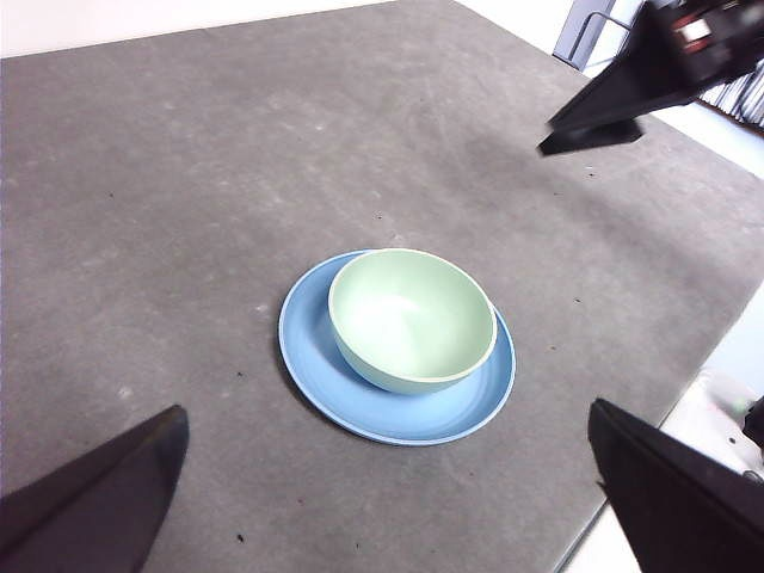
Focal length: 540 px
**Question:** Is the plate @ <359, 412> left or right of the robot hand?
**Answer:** Left

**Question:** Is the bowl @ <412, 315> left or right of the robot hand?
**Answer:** Right

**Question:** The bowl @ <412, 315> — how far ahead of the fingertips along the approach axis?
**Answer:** 0.344 m

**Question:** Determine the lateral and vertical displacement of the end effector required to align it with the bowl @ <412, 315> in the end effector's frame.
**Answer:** Right by 0.018 m, down by 0.124 m

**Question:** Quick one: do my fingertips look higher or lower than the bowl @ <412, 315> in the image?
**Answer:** Lower

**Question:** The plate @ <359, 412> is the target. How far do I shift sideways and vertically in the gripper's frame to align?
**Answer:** Left by 0.025 m, down by 0.163 m

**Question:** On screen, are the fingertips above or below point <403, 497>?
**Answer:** Above

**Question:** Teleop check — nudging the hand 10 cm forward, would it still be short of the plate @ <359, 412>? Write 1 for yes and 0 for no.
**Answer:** 1

